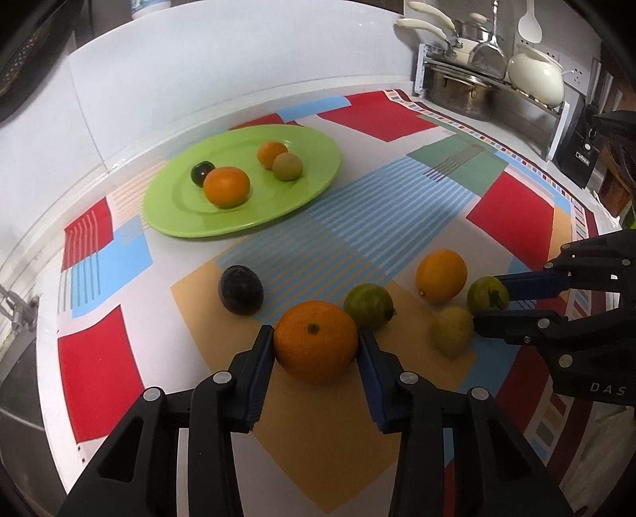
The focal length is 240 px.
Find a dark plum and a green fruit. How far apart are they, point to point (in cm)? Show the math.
Dark plum: at (241, 289), depth ≈ 13.4 cm
Green fruit: at (369, 306), depth ≈ 12.3 cm
Difference across the image ≈ 7.0 cm
Depth difference = 13.4 - 12.3 = 1.1 cm
Total distance = sqrt(difference across the image^2 + depth difference^2) = sqrt(7.0^2 + 1.1^2) = 7.1 cm
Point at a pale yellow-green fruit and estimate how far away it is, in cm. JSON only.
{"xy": [452, 332], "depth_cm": 11.3}
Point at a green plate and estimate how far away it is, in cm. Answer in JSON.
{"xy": [167, 207], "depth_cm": 20.1}
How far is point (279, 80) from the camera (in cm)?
31.5
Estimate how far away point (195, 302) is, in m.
0.154
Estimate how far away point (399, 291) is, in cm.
15.3
